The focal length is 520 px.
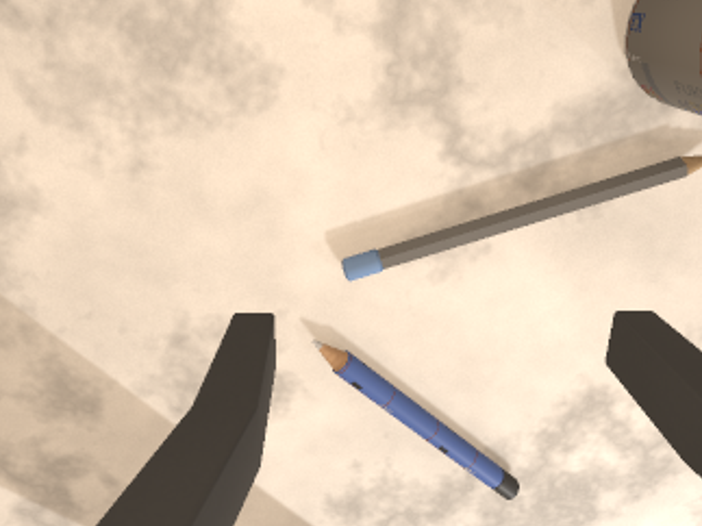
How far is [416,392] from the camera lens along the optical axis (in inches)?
9.19

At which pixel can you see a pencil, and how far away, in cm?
[522, 216], 18.6 cm

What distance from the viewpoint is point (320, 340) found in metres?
0.217

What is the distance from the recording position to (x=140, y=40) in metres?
0.155

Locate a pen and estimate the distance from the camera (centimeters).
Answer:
[418, 420], 22.8 centimeters

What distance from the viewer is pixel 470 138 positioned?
179mm

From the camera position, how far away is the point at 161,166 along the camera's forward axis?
0.177m

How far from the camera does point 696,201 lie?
19.8 centimetres

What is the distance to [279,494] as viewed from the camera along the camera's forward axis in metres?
0.257

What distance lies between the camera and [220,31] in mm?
156
